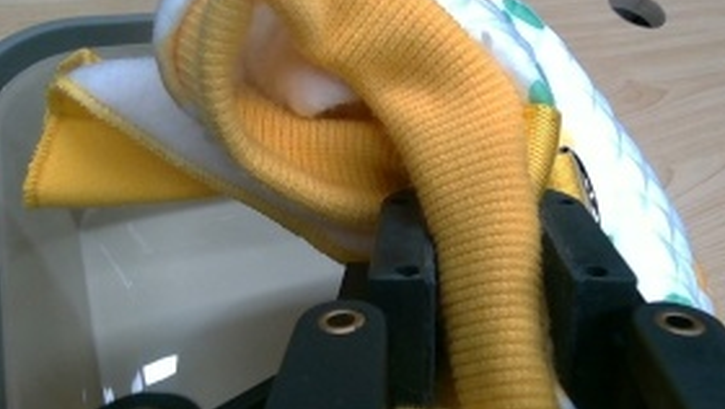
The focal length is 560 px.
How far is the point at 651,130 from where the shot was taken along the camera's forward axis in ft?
1.149

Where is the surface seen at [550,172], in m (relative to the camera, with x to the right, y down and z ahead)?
(0.032, -0.005, 0.092)

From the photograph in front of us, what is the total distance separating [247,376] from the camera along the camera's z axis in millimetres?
233

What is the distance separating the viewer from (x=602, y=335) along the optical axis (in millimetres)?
71

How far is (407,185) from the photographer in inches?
3.97

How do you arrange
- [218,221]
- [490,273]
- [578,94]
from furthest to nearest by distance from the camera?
[218,221]
[578,94]
[490,273]

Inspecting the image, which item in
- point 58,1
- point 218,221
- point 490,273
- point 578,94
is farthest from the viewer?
point 58,1

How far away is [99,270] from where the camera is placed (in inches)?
9.87

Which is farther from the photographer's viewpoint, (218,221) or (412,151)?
(218,221)

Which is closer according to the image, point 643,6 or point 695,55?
point 695,55

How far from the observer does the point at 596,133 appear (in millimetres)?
113

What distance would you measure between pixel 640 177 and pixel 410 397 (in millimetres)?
68

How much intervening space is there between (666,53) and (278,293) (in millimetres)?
342

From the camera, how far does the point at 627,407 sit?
7.0cm

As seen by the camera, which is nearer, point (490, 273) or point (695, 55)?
point (490, 273)

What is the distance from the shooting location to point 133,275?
251 mm

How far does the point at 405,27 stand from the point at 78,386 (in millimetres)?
184

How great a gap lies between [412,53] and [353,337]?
4.3 centimetres

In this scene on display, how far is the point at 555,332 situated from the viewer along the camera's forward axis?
0.077 metres

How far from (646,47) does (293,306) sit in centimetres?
32.8

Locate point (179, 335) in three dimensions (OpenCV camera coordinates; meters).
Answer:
(-0.074, 0.054, 0.239)

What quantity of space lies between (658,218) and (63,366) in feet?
0.614

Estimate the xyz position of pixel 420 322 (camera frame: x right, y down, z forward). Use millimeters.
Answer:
(8, 16, 75)
